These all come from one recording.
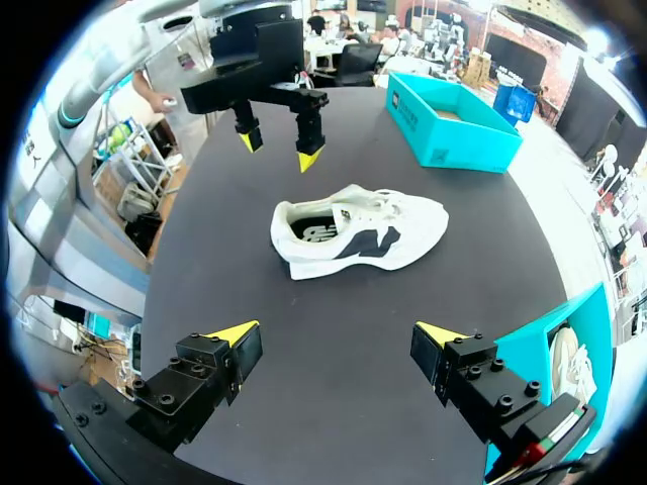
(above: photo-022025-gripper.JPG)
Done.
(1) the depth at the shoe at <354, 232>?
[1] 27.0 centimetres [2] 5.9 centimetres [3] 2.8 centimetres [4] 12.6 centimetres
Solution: 1
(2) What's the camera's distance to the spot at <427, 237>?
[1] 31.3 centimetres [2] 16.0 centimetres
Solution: 1
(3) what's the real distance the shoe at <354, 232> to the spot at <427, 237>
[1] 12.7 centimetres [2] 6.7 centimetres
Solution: 1
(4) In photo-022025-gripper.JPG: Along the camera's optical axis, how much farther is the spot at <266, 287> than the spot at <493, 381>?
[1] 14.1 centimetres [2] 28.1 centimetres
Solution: 2
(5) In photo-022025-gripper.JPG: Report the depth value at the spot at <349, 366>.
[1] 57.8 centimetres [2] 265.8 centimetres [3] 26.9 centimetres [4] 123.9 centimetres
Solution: 3
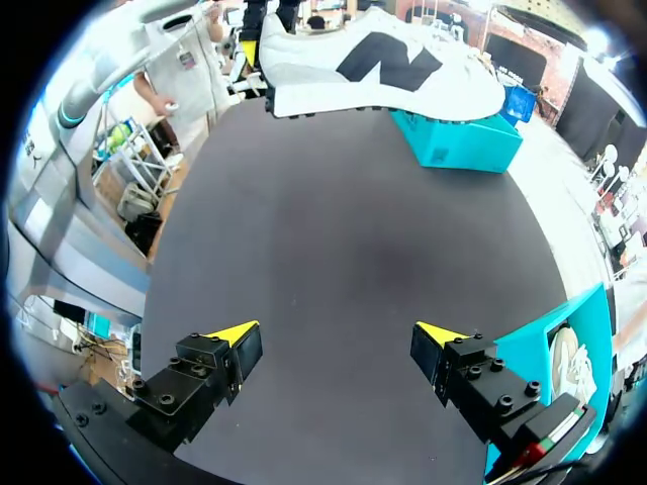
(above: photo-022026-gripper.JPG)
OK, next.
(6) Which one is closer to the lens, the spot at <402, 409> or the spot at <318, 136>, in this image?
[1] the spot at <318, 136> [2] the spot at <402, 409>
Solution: 2
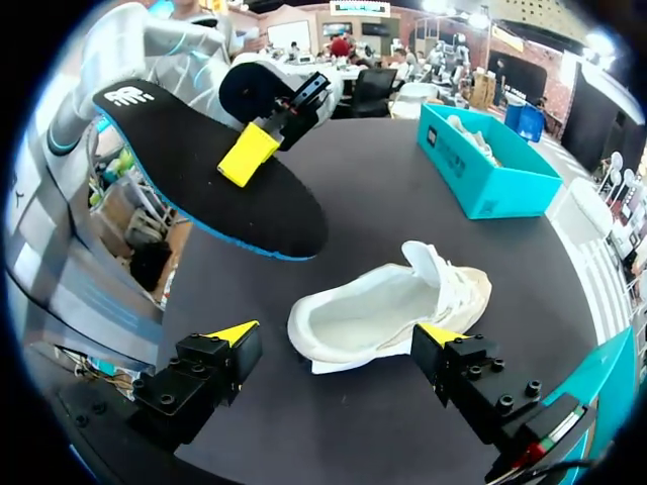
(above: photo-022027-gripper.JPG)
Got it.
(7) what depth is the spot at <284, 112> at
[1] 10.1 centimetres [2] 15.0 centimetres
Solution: 2
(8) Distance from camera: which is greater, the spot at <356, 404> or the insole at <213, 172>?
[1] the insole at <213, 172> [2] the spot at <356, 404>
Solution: 2
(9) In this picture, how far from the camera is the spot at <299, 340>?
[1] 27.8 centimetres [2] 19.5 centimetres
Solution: 2
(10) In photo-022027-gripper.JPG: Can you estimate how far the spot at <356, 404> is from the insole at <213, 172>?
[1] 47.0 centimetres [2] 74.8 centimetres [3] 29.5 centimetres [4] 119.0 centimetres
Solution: 3
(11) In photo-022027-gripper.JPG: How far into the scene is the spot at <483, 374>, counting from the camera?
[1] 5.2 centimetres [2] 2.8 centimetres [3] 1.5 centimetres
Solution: 1
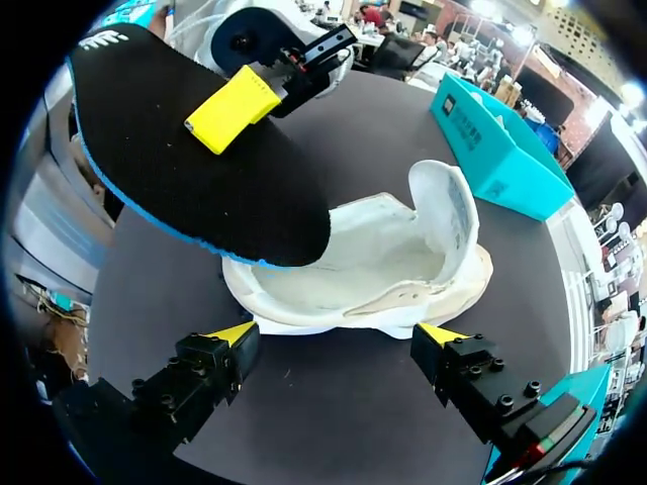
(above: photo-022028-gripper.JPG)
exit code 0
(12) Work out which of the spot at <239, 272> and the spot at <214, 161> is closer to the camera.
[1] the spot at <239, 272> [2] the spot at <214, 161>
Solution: 2
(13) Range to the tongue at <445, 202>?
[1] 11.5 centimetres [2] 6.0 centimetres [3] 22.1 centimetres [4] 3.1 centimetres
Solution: 1
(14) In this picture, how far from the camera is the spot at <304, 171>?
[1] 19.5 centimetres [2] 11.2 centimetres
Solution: 2
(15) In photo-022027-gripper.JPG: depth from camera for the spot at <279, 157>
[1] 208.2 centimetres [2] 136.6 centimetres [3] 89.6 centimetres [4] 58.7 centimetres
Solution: 4
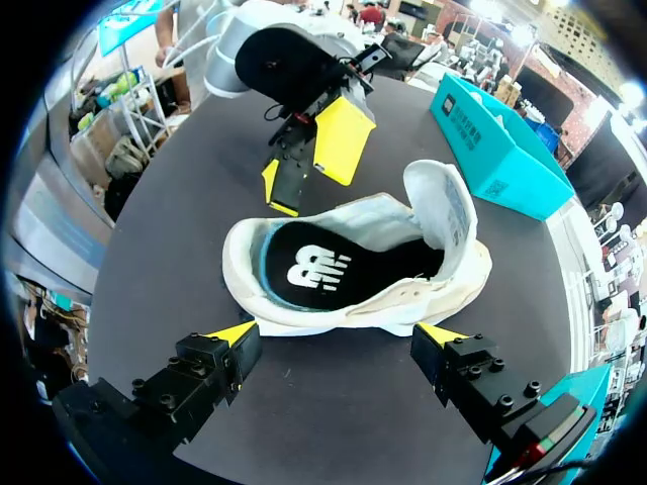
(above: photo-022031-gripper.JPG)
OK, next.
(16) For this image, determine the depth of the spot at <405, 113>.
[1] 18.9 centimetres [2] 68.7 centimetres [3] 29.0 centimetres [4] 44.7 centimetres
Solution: 4
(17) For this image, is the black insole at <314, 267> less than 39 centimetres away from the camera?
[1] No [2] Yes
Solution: 2
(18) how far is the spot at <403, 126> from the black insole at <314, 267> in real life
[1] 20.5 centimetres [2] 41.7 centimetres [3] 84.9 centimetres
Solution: 2
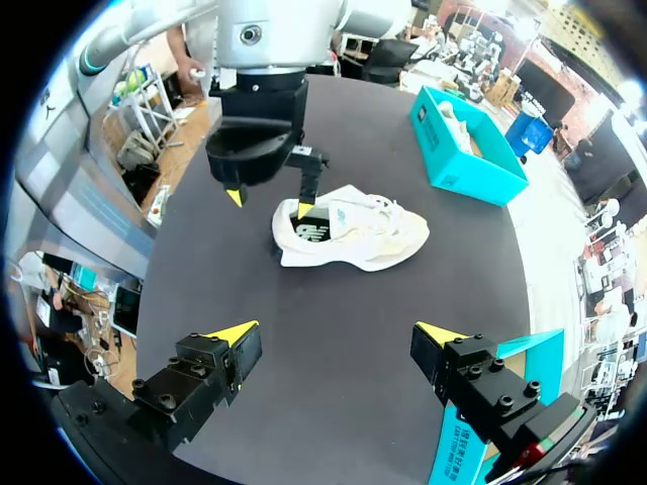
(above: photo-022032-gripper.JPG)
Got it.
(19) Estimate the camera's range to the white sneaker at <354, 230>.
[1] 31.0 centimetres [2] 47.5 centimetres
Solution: 1
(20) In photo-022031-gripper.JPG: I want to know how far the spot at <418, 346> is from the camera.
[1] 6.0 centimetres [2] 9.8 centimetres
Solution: 2
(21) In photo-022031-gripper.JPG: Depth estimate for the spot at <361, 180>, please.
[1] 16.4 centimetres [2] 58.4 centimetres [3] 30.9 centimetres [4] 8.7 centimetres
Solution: 3
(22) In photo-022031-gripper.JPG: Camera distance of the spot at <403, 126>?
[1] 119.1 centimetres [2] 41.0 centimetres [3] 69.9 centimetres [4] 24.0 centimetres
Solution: 2
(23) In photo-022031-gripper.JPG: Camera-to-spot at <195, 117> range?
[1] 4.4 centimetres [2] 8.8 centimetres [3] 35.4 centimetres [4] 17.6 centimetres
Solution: 3
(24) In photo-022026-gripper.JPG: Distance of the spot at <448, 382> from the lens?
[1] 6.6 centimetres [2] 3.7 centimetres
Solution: 1
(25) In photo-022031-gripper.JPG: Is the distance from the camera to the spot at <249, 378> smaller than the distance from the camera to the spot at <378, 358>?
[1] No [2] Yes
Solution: 2
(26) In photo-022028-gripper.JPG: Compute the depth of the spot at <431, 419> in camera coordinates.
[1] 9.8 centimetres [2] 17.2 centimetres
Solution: 2
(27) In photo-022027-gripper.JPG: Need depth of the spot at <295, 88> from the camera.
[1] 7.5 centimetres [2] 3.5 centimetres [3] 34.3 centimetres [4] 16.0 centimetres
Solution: 4
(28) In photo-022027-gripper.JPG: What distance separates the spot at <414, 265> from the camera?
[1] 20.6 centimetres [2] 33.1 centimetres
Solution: 1
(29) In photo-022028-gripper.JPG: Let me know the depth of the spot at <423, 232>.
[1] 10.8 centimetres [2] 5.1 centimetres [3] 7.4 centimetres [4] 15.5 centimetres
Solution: 4
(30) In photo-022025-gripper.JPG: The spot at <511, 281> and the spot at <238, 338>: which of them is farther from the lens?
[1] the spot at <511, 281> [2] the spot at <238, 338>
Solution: 1
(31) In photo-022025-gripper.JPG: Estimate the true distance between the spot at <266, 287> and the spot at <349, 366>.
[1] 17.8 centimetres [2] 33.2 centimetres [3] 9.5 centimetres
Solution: 1
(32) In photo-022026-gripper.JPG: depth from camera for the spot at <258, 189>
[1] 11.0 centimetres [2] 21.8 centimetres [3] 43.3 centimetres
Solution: 3
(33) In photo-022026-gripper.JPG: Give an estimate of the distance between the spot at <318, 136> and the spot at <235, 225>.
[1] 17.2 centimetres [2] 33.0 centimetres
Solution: 2
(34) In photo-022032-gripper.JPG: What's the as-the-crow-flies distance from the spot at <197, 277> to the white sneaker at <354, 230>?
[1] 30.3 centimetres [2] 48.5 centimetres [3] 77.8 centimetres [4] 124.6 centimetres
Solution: 1
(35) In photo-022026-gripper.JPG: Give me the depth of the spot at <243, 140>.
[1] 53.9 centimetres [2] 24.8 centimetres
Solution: 1
